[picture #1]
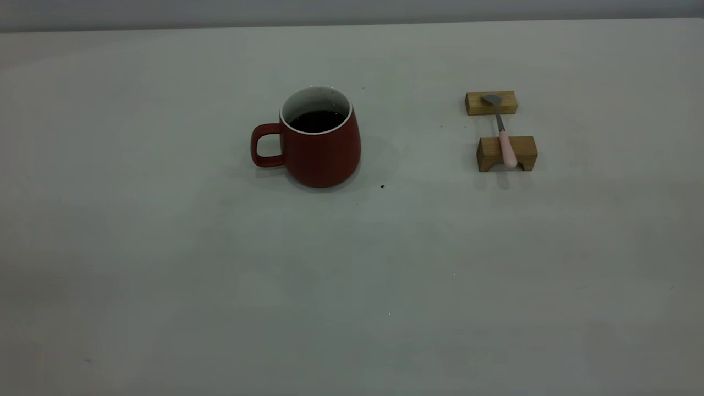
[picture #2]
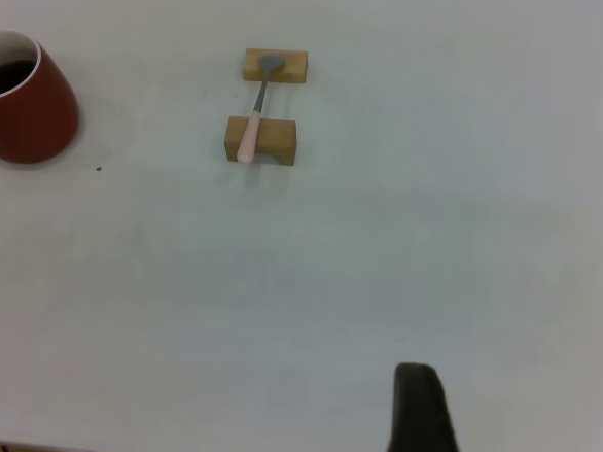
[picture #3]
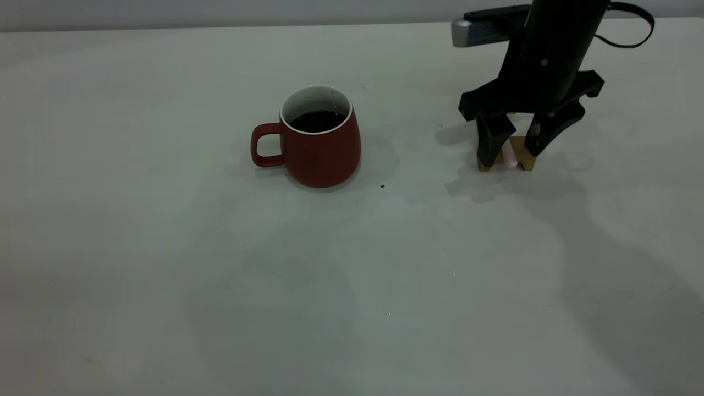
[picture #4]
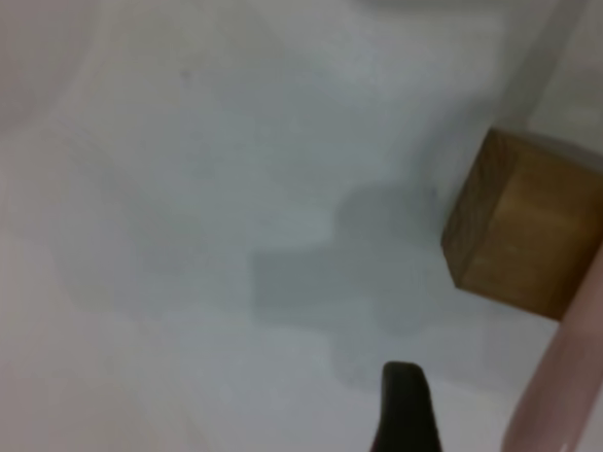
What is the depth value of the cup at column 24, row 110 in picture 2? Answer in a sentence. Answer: Measured from the camera, the cup at column 24, row 110 in picture 2 is 523 mm away.
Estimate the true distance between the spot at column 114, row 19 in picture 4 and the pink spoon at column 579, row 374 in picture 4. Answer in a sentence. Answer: The pink spoon at column 579, row 374 in picture 4 lies at a distance from the spot at column 114, row 19 in picture 4 of about 132 mm.
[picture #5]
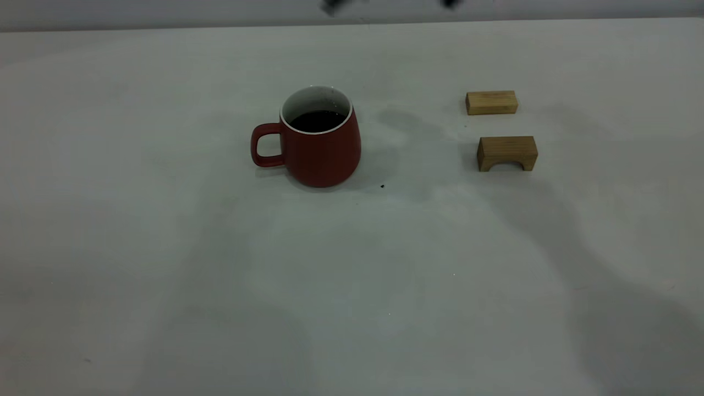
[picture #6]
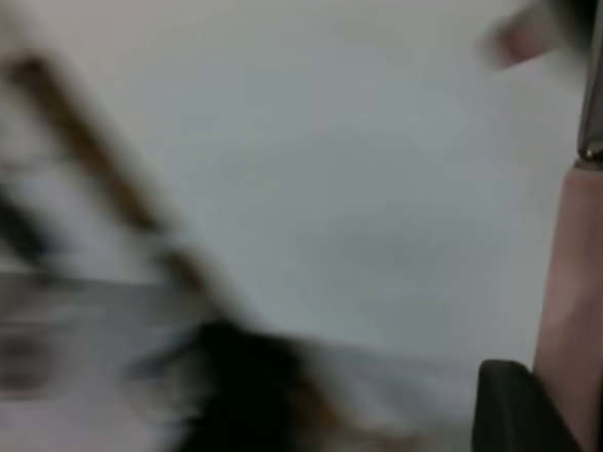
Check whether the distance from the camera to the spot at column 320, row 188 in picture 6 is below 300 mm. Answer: nope
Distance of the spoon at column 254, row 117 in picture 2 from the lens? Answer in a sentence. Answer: The distance between the lens and the spoon at column 254, row 117 in picture 2 is 557 mm.
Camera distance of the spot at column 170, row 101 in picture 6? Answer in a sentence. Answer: The camera sees the spot at column 170, row 101 in picture 6 at a depth of 581 mm.
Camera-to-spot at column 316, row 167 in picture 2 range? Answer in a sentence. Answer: The camera's distance to the spot at column 316, row 167 in picture 2 comes out to 566 mm.
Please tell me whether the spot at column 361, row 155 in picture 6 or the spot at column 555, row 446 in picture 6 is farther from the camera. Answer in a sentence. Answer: When the spot at column 361, row 155 in picture 6 and the spot at column 555, row 446 in picture 6 are compared by camera distance, the farther is the spot at column 361, row 155 in picture 6.
